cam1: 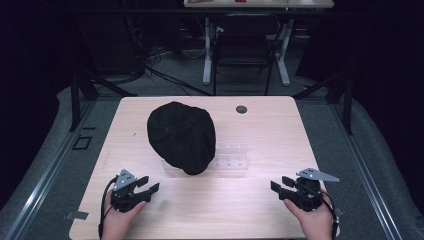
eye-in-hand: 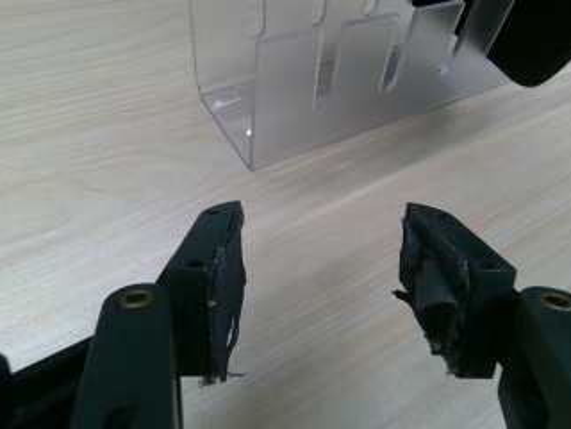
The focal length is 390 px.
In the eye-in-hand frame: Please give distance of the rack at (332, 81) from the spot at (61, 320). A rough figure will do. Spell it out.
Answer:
one hundred forty-two millimetres
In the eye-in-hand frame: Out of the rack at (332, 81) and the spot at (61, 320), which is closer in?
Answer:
the spot at (61, 320)
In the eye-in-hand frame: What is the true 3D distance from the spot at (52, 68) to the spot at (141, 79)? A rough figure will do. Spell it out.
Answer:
fifty millimetres
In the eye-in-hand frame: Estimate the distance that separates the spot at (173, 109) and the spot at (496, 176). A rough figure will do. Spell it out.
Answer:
one hundred seventy-eight millimetres
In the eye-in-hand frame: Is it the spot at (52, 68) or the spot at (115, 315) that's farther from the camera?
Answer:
the spot at (52, 68)
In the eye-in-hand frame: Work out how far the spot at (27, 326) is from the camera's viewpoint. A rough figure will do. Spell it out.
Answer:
one hundred thirty-seven millimetres
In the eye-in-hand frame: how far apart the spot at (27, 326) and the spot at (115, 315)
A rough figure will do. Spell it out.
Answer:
ninety-seven millimetres
